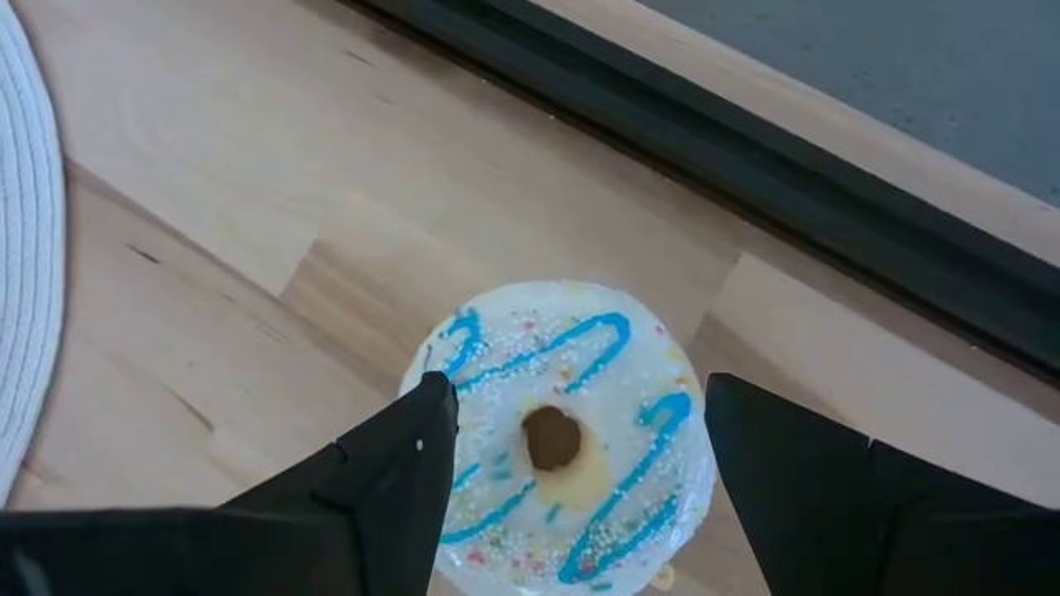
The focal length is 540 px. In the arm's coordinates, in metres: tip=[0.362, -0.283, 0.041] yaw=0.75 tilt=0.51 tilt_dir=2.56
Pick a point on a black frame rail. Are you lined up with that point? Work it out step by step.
Black frame rail: at (696, 143)
Where the gripper would land: (586, 393)
Offset right in the picture ≈ 0.030 m
Offset up in the picture ≈ 0.066 m
Picture right, in the arm's axes = (cos(yaw), sin(yaw)) = (cos(0.75), sin(0.75)) = (0.732, 0.682)
Picture up, in the arm's axes = (-sin(yaw), cos(yaw)) = (-0.682, 0.732)
Move = offset right × picture right + offset up × picture up = 0.030 × (0.732, 0.682) + 0.066 × (-0.682, 0.732) = (-0.023, 0.069) m
New position = tip + move = (0.362, -0.283) + (-0.023, 0.069) = (0.339, -0.214) m
Length of the move = √((-0.023)² + 0.069²) = 0.073 m
Lined up (within 0.02 m)? 0.073 ≥ 0.02, so no
